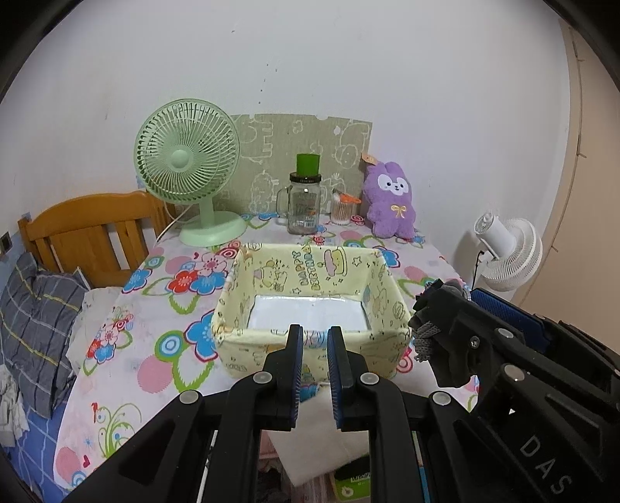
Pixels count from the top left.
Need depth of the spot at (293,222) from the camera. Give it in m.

Roughly 0.547 metres

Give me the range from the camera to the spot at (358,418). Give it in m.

Roughly 0.066 metres

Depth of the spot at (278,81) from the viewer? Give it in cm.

Roughly 45.9 centimetres

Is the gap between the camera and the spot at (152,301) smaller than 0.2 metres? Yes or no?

No

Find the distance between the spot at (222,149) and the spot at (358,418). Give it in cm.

Roughly 44.0 centimetres

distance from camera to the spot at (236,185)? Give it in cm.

Roughly 61.3 centimetres

